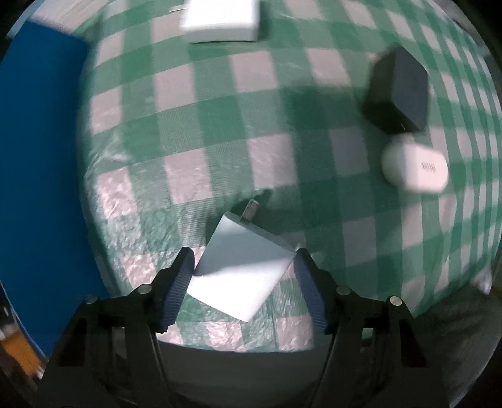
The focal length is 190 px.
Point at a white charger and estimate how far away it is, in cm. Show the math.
Position in the image: (241, 269)
Opposite edges: (209, 241), (280, 279)
Apparent span = √((280 - 209)² + (279 - 241)²) = 81 px
Physical span ≈ 4.7 cm
Distance from the camera = focal length · physical span / apparent span = 190 · 4.7 / 81 = 11.0 cm
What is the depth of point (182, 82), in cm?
11.5
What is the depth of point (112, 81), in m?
0.11
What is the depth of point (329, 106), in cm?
11.5
